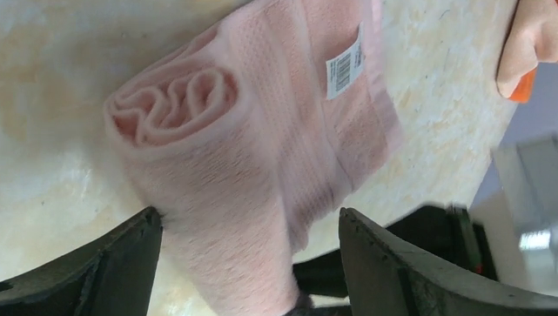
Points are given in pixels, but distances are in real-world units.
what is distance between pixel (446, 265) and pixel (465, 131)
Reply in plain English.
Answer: About 0.501 m apart.
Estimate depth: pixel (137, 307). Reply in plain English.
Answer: Pixel (137, 307) sits about 0.112 m away.
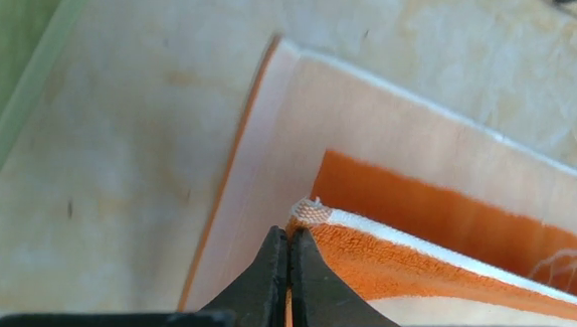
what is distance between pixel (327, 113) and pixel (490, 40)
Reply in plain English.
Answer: About 0.135 m apart.
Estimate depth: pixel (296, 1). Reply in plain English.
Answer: Pixel (296, 1) sits about 0.241 m away.
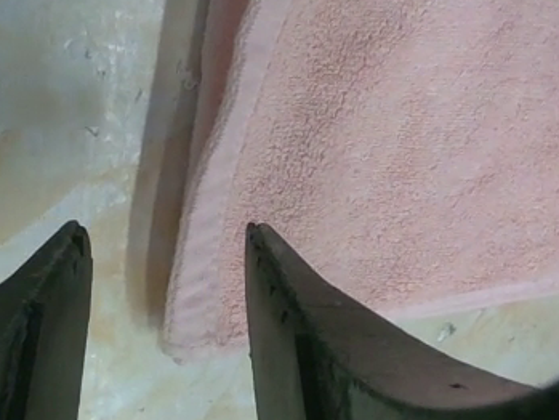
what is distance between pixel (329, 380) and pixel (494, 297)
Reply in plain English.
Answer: About 0.226 m apart.
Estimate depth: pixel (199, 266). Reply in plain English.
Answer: Pixel (199, 266) sits about 0.192 m away.
